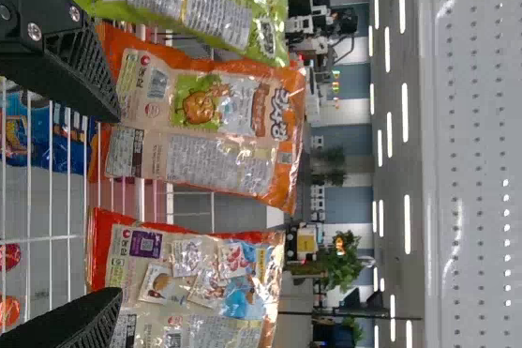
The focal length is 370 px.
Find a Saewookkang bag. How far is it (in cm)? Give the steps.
Location: (201, 294)
Endpoints: (89, 287), (276, 307)
Apparent size = √((276 - 89)² + (307 - 287)²) = 188 px
Physical size ≈ 20.4 cm
Depth = focal length · physical size / apparent size = 370 · 20.4 / 188 = 40.1 cm
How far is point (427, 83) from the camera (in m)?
0.407
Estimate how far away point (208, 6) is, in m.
0.385
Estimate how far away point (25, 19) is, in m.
0.101
